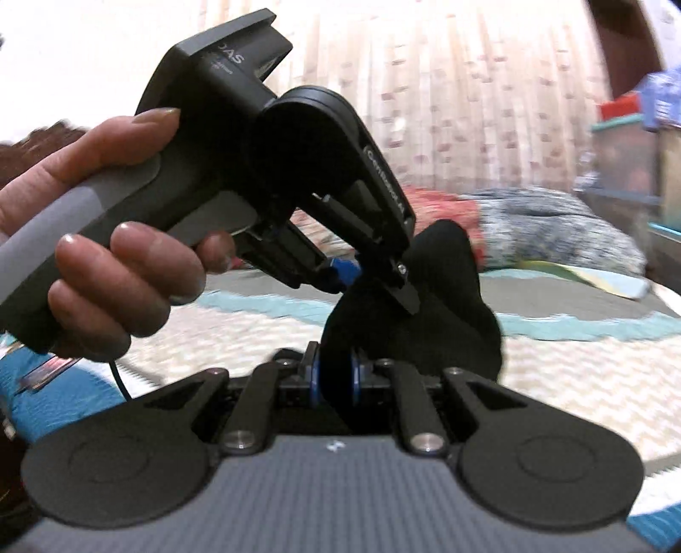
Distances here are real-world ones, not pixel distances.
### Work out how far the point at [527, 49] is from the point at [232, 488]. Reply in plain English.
From the point at [527, 49] to the point at [232, 488] it is 168.6 centimeters.

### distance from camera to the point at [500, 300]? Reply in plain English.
The estimated depth of the point at [500, 300] from the camera is 58.4 centimeters.

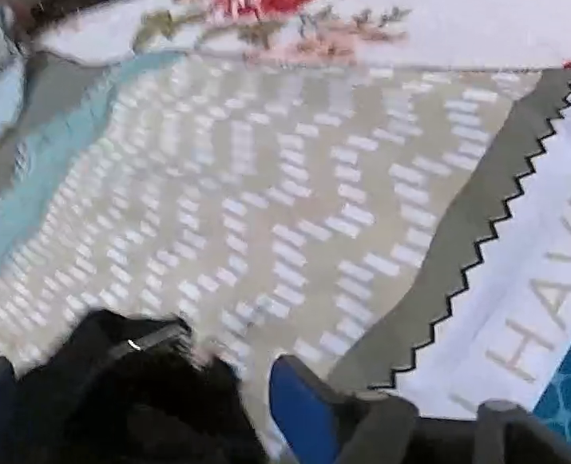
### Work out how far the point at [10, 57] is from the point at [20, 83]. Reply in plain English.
From the point at [10, 57] to the point at [20, 83] it is 9.4 centimeters.

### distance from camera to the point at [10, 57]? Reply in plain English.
The estimated depth of the point at [10, 57] from the camera is 58.6 centimeters.

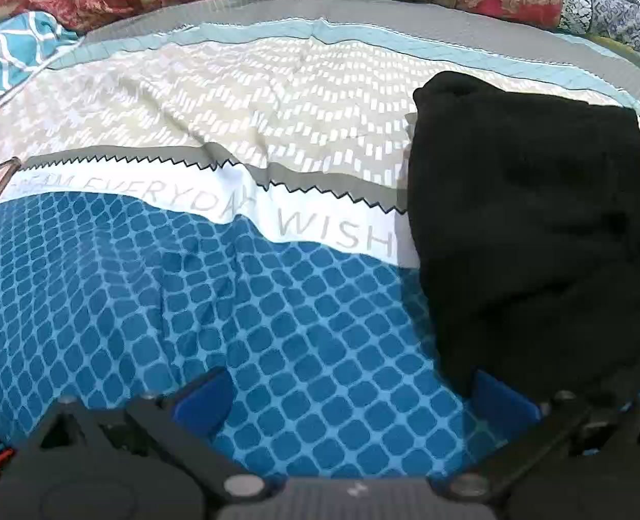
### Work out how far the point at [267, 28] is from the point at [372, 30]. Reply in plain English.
From the point at [267, 28] to the point at [372, 30] it is 14.0 centimeters.

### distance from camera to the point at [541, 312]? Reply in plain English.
The estimated depth of the point at [541, 312] from the camera is 12.2 centimeters.

